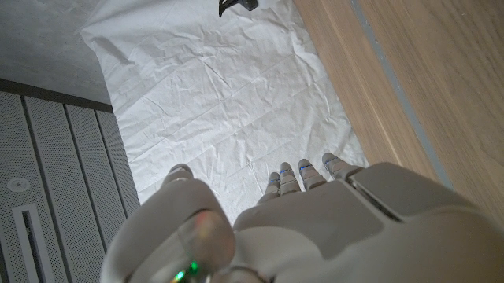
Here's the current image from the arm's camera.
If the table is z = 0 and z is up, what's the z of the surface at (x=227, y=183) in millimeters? Its height is 434 mm.
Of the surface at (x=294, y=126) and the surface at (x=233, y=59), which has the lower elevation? The surface at (x=294, y=126) is lower.
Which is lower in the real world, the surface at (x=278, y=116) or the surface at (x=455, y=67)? It's the surface at (x=455, y=67).
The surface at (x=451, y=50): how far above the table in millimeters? Its height is 0 mm.
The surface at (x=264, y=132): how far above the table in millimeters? It's 247 mm up.
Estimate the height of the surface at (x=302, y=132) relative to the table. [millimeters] Its height is 136 mm.
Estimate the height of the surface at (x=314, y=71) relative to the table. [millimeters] It's 32 mm up.
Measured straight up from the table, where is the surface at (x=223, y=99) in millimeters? It's 341 mm up.
